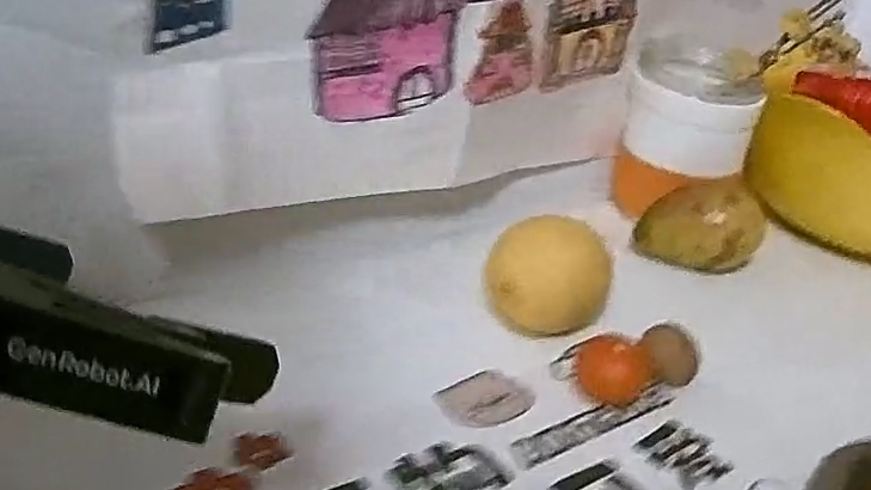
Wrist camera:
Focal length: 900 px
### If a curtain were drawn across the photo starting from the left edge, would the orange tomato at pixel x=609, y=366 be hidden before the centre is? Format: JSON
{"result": "no"}

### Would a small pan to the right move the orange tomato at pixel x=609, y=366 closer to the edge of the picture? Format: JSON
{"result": "no"}

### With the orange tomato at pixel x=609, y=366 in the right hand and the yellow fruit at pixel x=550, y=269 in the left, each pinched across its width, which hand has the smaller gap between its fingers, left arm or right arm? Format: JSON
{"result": "right arm"}

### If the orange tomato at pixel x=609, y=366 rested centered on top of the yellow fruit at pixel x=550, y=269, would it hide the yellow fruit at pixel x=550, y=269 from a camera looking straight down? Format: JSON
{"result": "no"}

